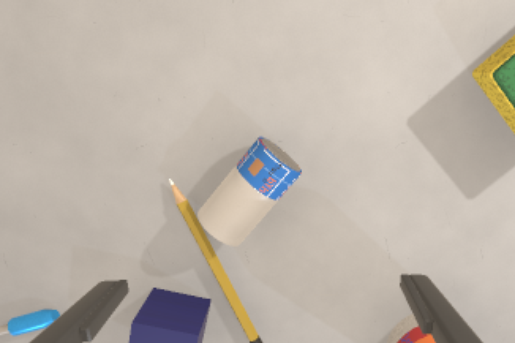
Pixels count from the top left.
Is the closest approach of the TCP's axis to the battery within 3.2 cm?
Yes.
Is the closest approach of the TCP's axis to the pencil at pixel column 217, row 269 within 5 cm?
No.
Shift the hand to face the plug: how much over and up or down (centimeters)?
left 18.0, down 10.7
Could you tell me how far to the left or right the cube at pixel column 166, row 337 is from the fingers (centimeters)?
left 7.2
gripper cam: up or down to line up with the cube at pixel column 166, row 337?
down
